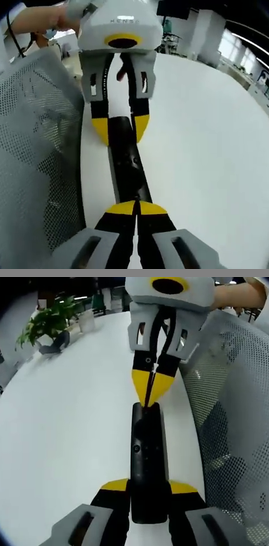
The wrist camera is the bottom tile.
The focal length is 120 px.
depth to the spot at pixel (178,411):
0.185 m
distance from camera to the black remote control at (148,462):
0.125 m
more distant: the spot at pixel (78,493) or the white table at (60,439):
the white table at (60,439)
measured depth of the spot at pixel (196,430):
0.164 m
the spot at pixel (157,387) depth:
0.148 m
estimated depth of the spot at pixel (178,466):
0.139 m
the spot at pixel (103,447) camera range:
0.167 m
